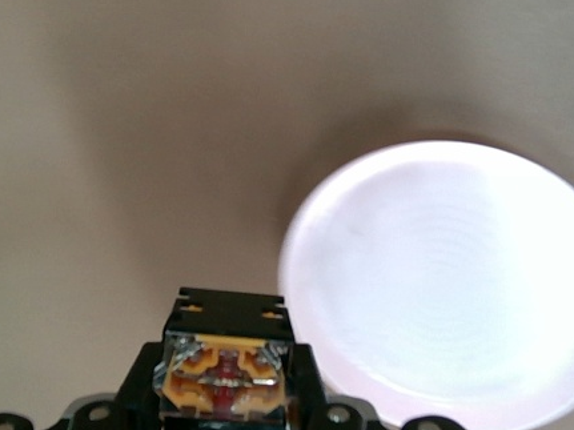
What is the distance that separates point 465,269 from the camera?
0.304m

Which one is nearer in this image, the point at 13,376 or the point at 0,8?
the point at 0,8

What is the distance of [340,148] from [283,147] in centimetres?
3.5

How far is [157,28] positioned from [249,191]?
0.117m

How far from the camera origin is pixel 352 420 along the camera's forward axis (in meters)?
0.118

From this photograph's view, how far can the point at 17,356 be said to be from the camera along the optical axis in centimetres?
45.2

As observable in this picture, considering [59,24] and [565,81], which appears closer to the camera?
[565,81]

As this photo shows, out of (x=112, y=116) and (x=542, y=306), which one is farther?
(x=112, y=116)

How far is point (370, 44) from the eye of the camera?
28.1 centimetres

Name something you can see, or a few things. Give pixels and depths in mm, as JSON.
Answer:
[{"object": "pink plate", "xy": [462, 278], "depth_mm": 306}, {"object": "orange switch", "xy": [228, 374], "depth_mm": 133}]

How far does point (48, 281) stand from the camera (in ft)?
1.349

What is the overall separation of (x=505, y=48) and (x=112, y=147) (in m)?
0.252

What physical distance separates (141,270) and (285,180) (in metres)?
0.136

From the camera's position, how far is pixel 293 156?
31.5 cm

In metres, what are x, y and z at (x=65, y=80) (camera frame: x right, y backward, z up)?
(-0.153, -0.344, 0.093)

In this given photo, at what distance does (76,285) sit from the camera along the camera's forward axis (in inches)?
15.88

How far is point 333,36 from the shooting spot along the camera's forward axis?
285mm

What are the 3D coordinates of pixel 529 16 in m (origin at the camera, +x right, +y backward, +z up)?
(0.121, -0.255, 0.099)
